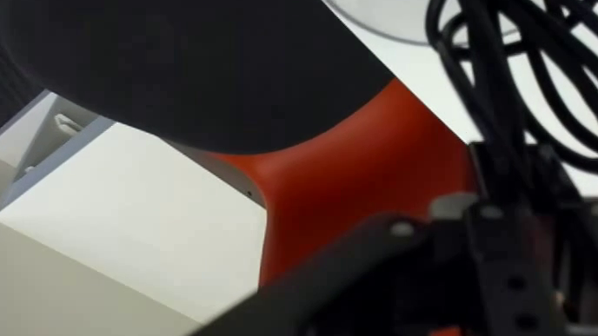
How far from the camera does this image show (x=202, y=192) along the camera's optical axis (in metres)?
0.986

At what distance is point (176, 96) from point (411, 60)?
0.487 meters

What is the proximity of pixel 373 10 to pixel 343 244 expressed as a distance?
0.262 meters

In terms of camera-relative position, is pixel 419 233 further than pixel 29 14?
No

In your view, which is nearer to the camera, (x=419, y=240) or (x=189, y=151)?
(x=419, y=240)

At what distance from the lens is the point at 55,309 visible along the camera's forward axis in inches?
41.62

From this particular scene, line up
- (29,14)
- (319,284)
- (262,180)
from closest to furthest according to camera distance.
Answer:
(319,284) < (29,14) < (262,180)

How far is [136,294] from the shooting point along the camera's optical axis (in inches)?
46.38

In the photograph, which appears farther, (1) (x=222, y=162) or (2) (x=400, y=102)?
(1) (x=222, y=162)

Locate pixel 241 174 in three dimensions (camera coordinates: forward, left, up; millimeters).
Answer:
(955, 81, -9)

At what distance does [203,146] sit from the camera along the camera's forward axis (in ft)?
2.876

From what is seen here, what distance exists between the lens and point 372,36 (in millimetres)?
370

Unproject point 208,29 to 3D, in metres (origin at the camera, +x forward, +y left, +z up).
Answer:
(0.735, 0.101, 0.158)

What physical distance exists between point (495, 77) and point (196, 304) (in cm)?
110.4

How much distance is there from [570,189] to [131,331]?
1088 mm

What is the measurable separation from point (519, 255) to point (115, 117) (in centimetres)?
79.1

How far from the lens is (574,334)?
0.300 feet

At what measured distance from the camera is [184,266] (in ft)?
3.693

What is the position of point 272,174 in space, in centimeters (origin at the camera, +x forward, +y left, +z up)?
(90.5, 3.5, -0.9)

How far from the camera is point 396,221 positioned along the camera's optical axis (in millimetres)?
120

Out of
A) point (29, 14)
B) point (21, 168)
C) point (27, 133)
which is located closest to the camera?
point (29, 14)

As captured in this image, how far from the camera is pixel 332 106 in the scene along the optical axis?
0.807m

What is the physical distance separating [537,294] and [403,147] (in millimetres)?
713
